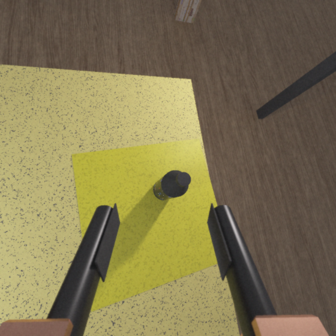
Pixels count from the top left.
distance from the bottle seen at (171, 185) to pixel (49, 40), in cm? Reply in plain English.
As the crow flies, the bottle seen at (171, 185) to pixel (49, 40) is 194.6 cm.
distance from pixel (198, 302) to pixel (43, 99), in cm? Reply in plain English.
As the crow flies, pixel (198, 302) to pixel (43, 99) is 73.5 cm.
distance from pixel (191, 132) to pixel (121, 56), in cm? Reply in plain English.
As the crow flies, pixel (191, 132) to pixel (121, 56) is 153.5 cm.
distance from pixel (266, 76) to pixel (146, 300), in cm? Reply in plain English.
As the crow flies, pixel (266, 76) to pixel (146, 300) is 260.6 cm.
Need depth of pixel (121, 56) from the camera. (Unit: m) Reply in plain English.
Along the camera's viewing axis, pixel (121, 56) is 1.666 m out.
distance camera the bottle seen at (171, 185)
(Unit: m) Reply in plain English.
The bottle seen at (171, 185) appears at a camera distance of 0.376 m.
